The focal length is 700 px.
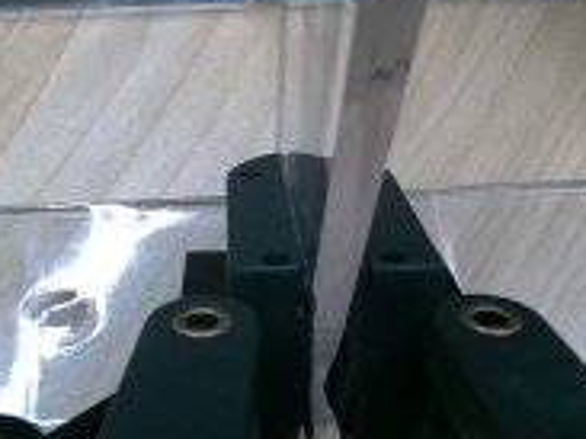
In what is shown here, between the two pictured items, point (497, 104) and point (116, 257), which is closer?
point (116, 257)

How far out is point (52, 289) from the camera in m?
0.12

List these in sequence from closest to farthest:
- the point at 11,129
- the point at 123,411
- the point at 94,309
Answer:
the point at 123,411
the point at 94,309
the point at 11,129

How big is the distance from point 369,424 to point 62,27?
119 millimetres

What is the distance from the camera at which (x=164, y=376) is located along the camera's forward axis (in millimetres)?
64

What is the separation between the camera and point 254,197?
99 mm

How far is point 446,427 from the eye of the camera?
75 millimetres

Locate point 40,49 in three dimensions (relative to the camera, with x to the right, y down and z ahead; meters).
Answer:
(-0.057, -0.038, 0.153)

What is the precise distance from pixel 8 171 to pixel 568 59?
12.2cm

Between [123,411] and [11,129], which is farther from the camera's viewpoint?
[11,129]

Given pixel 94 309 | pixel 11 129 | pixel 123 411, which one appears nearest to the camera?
pixel 123 411

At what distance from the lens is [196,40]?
0.16m

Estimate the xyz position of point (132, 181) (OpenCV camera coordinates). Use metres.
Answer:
(-0.031, -0.007, 0.134)

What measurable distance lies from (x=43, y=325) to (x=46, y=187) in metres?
0.03

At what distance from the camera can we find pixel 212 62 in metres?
0.15

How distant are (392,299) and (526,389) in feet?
0.06

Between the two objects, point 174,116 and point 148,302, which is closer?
point 148,302

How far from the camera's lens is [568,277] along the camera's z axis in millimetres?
127

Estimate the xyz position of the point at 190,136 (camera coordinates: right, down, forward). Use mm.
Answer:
(-21, -17, 141)

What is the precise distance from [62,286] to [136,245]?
0.049 feet

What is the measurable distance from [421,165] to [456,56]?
3.3cm

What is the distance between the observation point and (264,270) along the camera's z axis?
80 mm

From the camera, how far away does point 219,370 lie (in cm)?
6.6
